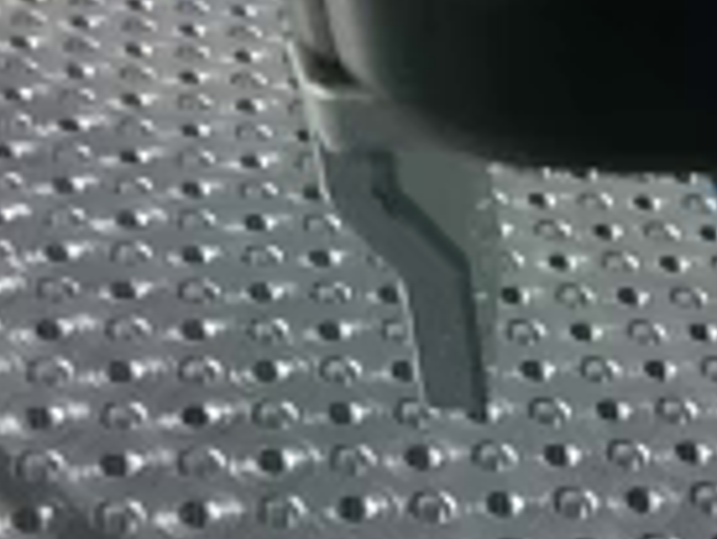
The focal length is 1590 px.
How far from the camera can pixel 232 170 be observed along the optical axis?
0.403 m

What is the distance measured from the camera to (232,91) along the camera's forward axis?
437 millimetres

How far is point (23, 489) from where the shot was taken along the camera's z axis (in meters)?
0.308

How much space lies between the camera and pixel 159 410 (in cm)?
32.7

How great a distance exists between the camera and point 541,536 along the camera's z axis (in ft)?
0.998

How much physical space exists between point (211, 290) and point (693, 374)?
0.355ft

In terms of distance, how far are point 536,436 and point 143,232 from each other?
0.107m

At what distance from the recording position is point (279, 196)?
0.397 metres

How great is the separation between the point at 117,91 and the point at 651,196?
0.141m

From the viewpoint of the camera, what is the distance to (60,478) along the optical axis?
0.310 m

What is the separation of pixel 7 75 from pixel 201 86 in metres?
0.047

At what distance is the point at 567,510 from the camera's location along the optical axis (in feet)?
1.031

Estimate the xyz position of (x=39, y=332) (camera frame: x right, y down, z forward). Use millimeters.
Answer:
(-65, 13, 348)

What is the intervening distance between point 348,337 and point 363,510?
52 millimetres

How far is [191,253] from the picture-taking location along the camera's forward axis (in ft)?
1.231

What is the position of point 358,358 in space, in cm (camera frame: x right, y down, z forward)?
(0.0, 1.9, 34.5)

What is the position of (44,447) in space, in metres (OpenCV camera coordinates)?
(-0.058, 0.034, 0.317)
